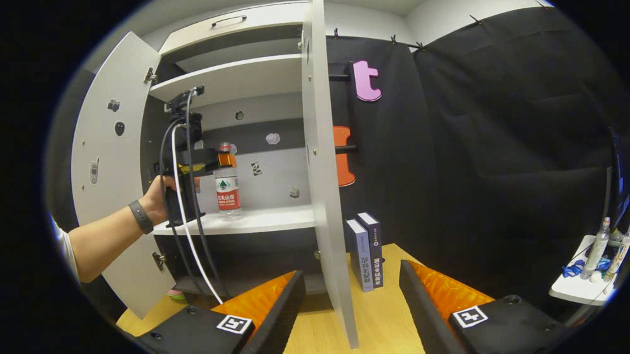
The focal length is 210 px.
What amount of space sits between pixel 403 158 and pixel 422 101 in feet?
1.363

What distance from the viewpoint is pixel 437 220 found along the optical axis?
95.0cm

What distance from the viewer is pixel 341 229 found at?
188 millimetres

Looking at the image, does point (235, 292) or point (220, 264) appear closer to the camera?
point (235, 292)

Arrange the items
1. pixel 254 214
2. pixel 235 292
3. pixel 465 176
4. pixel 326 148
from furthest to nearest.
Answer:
pixel 465 176 → pixel 254 214 → pixel 235 292 → pixel 326 148

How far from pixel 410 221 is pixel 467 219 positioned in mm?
307

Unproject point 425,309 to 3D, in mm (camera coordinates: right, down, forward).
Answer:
(51, 74, 68)

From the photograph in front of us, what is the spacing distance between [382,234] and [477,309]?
0.994 meters

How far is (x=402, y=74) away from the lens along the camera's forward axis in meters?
0.978

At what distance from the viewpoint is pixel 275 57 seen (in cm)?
42.5

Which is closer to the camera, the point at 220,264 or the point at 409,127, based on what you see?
the point at 220,264

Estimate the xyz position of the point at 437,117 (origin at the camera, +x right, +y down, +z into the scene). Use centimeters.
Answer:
(65.2, -37.9, 91.9)

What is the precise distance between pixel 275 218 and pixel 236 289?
0.944 feet

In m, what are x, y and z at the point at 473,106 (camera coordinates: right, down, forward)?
(0.747, -0.407, 0.707)

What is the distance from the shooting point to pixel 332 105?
37.25 inches

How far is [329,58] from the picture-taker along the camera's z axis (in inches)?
37.62

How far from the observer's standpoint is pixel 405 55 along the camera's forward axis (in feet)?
3.248

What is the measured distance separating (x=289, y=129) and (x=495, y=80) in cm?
97.2

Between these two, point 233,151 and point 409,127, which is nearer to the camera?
point 233,151

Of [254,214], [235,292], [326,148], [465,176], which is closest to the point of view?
[326,148]

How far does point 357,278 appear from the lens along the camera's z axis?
2.115ft

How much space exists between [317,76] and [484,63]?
3.367 feet

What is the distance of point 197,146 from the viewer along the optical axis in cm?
71.5
